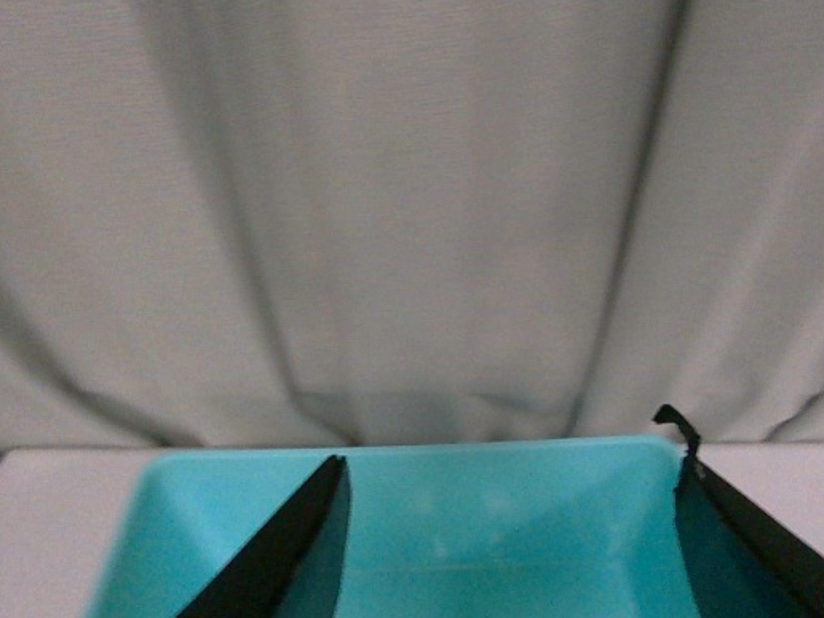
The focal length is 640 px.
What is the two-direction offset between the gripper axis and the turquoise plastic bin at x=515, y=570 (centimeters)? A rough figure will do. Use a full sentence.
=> In the gripper's own frame, pointing the fingers straight at the turquoise plastic bin at x=515, y=570 calls for a shift of 3 centimeters right and 22 centimeters down.
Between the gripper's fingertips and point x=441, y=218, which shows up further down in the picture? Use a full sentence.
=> The gripper's fingertips are further down in the picture.
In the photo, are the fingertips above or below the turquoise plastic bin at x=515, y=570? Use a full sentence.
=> In the photo, the fingertips are above the turquoise plastic bin at x=515, y=570.
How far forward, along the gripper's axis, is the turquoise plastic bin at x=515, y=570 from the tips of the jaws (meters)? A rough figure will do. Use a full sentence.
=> For the fingertips to be even with the turquoise plastic bin at x=515, y=570, the arm must advance 0.16 meters.
